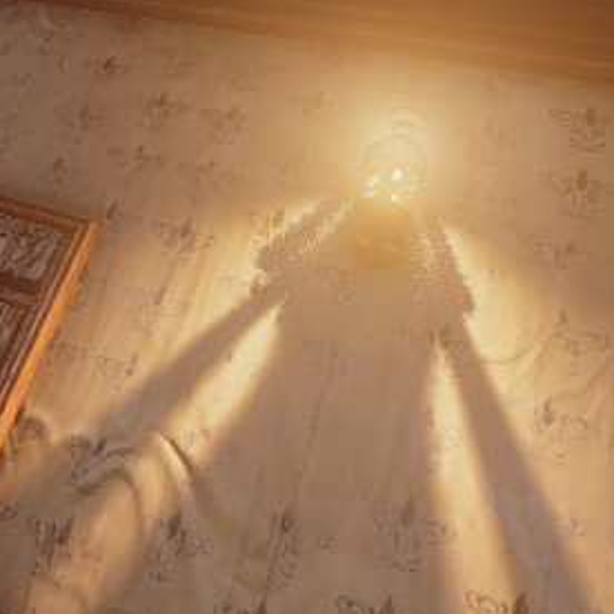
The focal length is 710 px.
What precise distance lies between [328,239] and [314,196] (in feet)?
0.72

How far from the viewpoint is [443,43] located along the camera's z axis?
339 cm

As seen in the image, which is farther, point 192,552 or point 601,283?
point 601,283

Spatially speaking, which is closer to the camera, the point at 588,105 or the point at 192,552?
the point at 192,552

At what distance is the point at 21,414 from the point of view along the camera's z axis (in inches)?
120

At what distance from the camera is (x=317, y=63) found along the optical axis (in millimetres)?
3526

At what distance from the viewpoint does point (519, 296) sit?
3.07 m

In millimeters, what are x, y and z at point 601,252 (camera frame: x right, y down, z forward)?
(1164, -259, 3109)

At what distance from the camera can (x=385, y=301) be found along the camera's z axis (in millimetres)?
3105

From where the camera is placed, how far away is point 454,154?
130 inches

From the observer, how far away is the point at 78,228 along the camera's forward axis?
10.6 feet

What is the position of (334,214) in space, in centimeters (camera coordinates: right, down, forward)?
(11, -44, 325)

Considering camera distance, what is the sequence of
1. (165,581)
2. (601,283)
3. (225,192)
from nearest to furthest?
(165,581) → (601,283) → (225,192)

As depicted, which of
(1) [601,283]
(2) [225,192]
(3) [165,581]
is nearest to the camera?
(3) [165,581]

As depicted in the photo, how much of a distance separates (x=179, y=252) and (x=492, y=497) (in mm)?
1564

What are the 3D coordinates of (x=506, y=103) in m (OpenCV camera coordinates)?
(0.91, -0.97, 3.36)

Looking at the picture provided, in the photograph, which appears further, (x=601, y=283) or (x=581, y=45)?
(x=581, y=45)

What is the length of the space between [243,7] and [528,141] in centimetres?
160

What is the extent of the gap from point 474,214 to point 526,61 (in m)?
0.80

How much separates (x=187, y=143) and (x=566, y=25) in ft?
6.09

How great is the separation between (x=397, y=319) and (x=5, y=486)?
1744mm

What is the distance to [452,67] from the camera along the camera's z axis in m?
3.45

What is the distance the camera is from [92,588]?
112 inches
